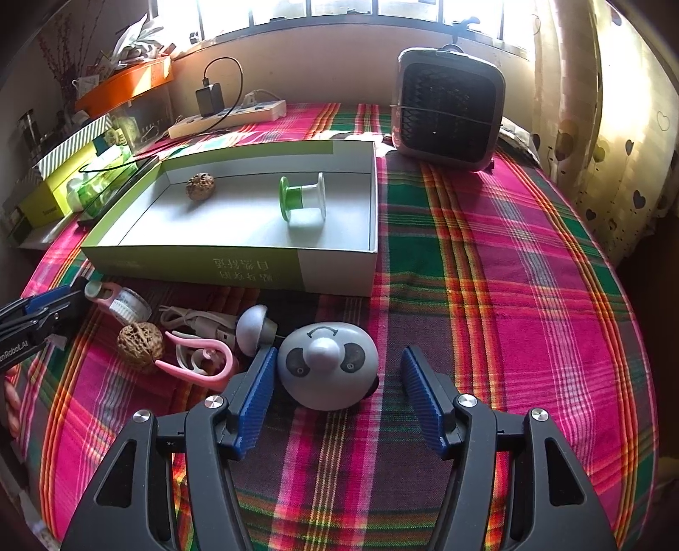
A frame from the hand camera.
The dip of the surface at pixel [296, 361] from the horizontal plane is 30°.
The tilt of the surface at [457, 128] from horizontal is 87°.
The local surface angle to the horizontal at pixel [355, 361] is 22°.
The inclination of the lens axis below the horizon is 50°.
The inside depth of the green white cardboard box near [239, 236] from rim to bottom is 4 centimetres.
